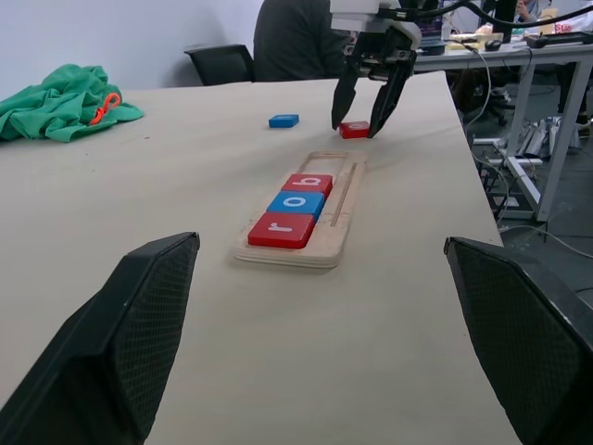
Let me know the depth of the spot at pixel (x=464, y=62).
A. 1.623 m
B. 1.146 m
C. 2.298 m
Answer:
B.
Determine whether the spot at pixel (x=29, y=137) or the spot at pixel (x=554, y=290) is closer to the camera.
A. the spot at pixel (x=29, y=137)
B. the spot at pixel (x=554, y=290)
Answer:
B.
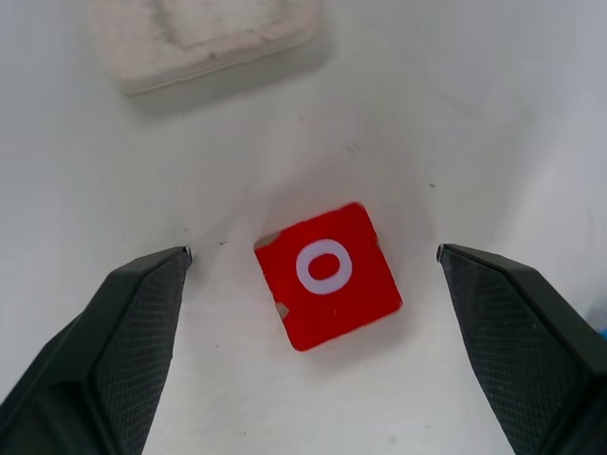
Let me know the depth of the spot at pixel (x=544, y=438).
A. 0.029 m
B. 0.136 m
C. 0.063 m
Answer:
C.
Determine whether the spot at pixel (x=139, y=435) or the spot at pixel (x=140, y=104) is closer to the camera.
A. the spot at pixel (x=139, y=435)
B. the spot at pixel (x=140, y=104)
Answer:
A.
